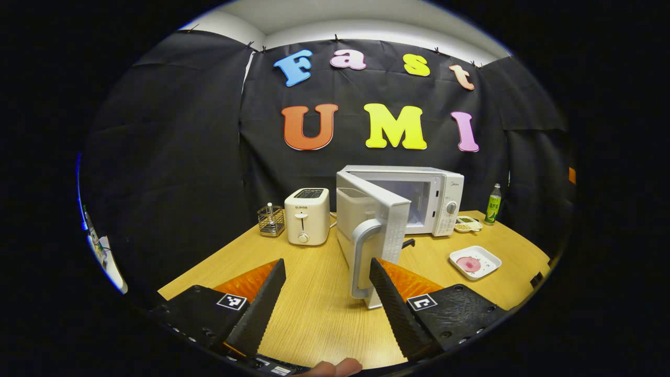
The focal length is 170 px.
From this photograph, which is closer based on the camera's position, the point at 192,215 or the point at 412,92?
the point at 192,215

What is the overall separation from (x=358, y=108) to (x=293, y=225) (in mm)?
719

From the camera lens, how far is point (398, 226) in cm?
16.8

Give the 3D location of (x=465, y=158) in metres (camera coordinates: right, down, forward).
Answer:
(0.749, -0.205, 0.705)

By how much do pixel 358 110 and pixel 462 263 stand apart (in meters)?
0.858

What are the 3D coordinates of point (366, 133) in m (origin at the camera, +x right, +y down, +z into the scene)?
(0.173, -0.327, 0.786)

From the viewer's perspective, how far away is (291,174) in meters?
0.821

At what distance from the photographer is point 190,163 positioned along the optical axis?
19.97 inches

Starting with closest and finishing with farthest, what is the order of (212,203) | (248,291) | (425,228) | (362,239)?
(248,291) → (362,239) → (425,228) → (212,203)

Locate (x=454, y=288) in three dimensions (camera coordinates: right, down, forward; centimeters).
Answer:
(7.5, 6.9, 6.5)

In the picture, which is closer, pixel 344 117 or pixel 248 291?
pixel 248 291

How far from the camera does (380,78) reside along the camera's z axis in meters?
0.715

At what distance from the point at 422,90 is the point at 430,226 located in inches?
33.99

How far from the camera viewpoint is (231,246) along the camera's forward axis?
417mm

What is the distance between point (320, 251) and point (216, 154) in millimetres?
662

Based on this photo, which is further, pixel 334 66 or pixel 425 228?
pixel 334 66

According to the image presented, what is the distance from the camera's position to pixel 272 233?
0.494 meters

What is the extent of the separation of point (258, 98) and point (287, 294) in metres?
0.990

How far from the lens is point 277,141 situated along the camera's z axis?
784mm

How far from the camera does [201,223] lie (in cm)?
56.6

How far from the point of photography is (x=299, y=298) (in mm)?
255

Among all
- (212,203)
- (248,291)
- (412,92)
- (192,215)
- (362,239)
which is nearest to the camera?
(248,291)

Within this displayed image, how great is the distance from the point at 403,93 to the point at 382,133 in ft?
1.064
